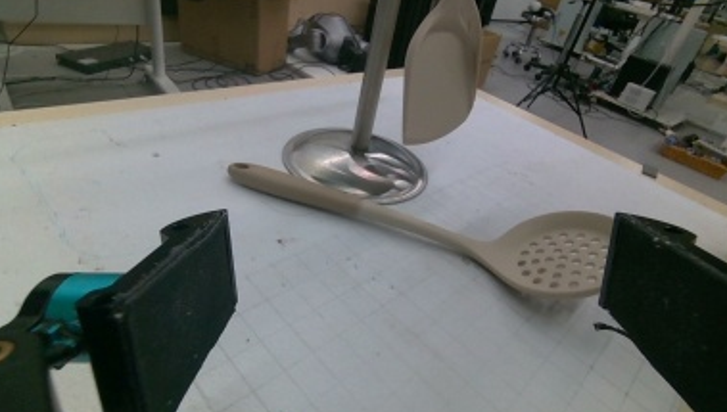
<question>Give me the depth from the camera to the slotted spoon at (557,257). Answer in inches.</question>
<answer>12.7 inches</answer>
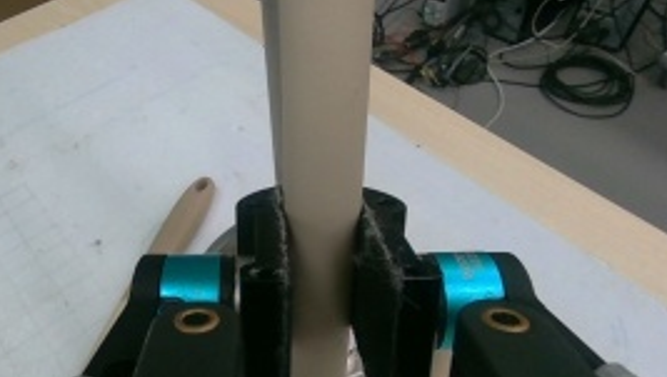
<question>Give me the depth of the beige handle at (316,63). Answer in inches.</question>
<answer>3.3 inches</answer>
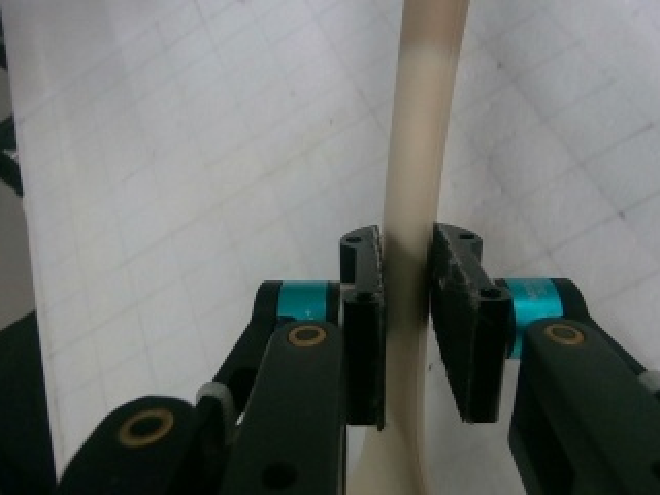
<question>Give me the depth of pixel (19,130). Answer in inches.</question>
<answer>10.0 inches</answer>
